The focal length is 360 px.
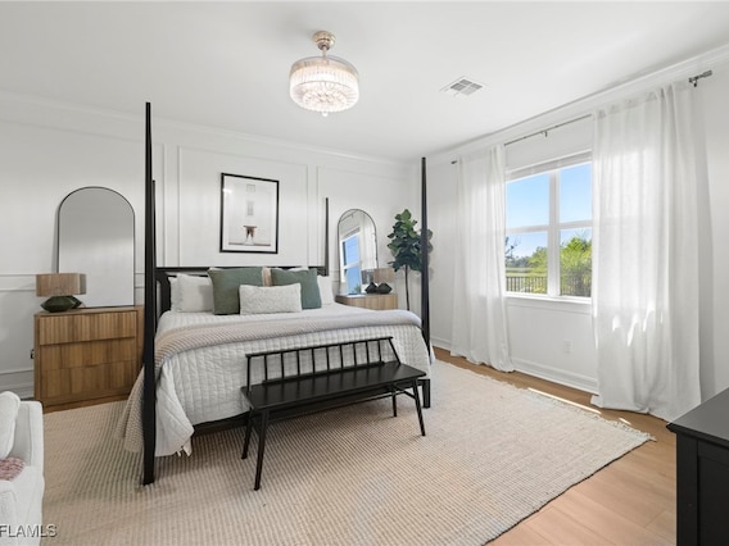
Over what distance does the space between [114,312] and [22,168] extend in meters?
1.50

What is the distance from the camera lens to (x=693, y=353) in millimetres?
2441

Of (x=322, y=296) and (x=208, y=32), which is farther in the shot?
(x=322, y=296)

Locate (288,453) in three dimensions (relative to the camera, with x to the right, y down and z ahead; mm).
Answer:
(-452, 1080, 2187)

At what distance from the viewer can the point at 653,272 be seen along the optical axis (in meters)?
2.62

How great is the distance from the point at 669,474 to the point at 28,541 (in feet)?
8.98

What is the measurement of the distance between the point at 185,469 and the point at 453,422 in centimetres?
170

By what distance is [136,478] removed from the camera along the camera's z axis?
195cm

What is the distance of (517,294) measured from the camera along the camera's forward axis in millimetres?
3869

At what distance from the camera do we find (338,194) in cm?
477

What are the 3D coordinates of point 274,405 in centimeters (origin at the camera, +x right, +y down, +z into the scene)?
(-47, 69, 191)

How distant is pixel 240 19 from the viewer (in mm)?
2161

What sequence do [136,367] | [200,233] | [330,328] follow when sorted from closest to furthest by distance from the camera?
1. [330,328]
2. [136,367]
3. [200,233]

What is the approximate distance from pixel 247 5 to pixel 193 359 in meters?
2.00

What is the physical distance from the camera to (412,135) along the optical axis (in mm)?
4074

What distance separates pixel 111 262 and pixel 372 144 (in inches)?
119

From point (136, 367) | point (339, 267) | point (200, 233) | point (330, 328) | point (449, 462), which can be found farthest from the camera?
point (339, 267)

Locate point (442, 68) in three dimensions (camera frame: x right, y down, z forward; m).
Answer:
(0.58, -1.51, 2.64)

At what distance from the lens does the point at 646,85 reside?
2.71 metres

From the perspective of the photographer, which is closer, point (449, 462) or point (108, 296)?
point (449, 462)

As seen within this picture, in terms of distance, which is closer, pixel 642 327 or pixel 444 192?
pixel 642 327

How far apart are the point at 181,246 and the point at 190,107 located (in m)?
1.38

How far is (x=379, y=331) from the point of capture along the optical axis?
2.72 metres
